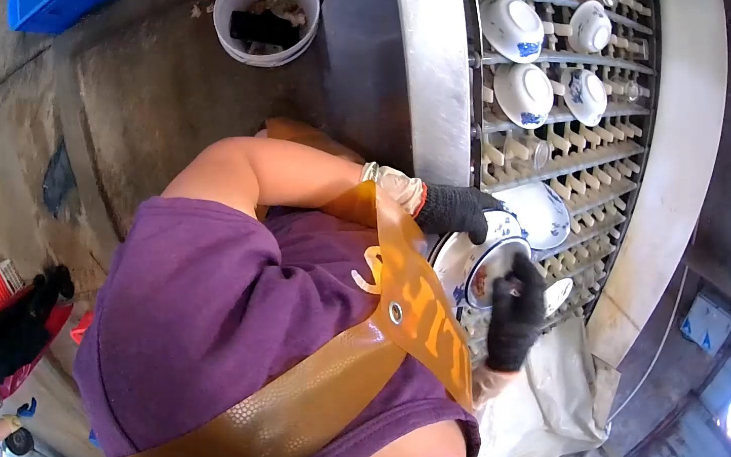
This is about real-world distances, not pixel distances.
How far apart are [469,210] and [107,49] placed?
4.807 ft

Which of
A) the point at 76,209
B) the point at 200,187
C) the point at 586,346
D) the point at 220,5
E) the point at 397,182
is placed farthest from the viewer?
the point at 76,209

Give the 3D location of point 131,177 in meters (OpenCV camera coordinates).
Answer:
(-1.026, -0.201, 1.070)

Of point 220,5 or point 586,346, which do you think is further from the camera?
point 586,346

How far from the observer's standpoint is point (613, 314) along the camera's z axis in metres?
0.705

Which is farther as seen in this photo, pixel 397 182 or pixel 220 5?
pixel 220 5

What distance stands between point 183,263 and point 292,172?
0.186 meters

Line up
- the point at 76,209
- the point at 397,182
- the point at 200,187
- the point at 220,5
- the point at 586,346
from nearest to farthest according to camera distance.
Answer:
1. the point at 200,187
2. the point at 397,182
3. the point at 220,5
4. the point at 586,346
5. the point at 76,209

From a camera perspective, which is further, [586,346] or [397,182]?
[586,346]

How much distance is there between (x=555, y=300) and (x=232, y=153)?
807 mm

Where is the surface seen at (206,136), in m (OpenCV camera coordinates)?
(-0.657, -0.370, 1.132)

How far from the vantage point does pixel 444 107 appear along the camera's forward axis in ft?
1.150

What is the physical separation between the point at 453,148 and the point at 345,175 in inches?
6.01

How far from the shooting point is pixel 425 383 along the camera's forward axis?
169 mm

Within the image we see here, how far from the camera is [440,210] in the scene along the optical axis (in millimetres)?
337

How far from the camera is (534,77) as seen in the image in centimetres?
36.8

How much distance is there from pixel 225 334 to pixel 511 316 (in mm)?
316

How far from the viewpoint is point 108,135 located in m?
0.952

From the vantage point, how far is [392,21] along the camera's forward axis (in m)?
0.303

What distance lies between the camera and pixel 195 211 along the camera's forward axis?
0.168m

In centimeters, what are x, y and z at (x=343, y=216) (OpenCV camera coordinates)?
(-2.4, -1.3, 34.2)

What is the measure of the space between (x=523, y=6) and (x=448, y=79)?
182mm

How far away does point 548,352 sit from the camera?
79.5 cm
